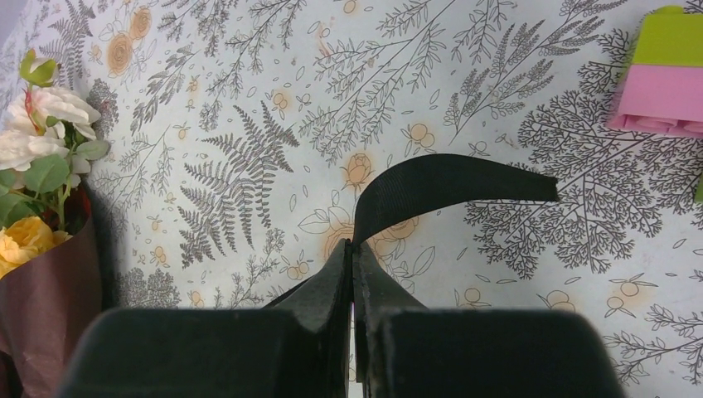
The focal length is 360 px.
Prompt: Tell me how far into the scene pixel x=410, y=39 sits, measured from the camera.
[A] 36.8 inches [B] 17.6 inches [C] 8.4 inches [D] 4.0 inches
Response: C

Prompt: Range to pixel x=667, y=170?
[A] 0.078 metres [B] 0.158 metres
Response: B

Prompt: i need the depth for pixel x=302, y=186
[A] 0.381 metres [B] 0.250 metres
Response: B

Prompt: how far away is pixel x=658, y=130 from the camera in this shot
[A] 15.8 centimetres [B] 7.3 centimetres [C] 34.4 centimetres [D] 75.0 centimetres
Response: A

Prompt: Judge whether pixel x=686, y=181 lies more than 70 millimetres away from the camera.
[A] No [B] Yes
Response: B

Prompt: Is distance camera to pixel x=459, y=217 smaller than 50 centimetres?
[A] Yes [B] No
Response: A

